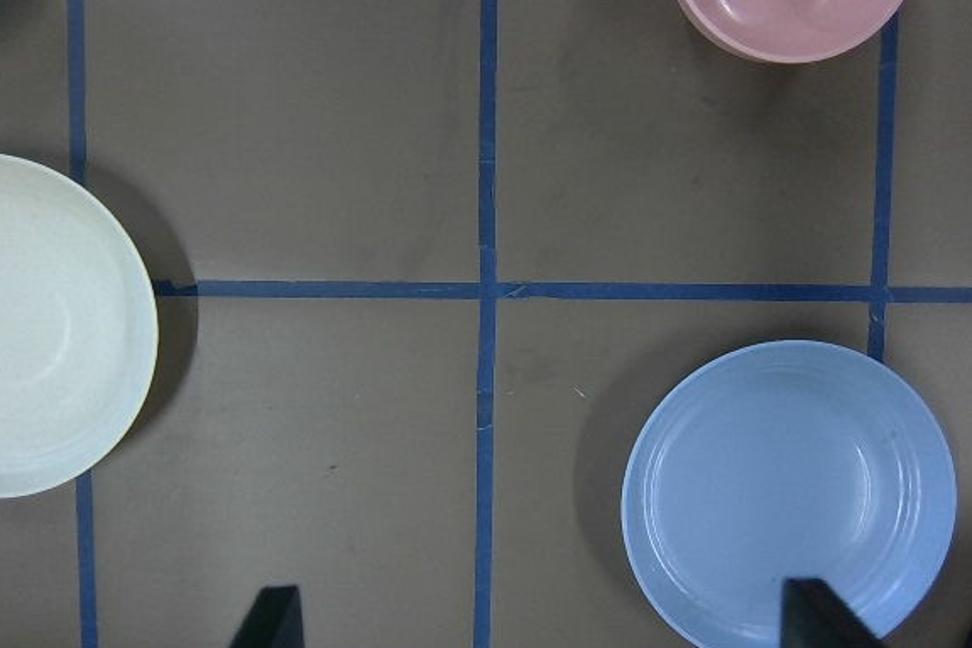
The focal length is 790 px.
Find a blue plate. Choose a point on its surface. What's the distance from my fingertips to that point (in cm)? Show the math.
Where the fingertips would meet: at (536, 599), depth ≈ 16.0 cm
Blue plate: at (791, 459), depth ≈ 48.3 cm
Forward = object depth - fingertip depth = 48.3 - 16.0 = 32.3 cm
Right of the fingertips ≈ 18.1 cm
Down from the fingertips ≈ 3.0 cm
Distance = √(forward² + right² + down²) = √(32.3² + 18.1² + 3.0²) = 37.1 cm
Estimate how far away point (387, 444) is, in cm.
48.3
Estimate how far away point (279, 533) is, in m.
0.486
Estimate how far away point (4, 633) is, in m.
0.490
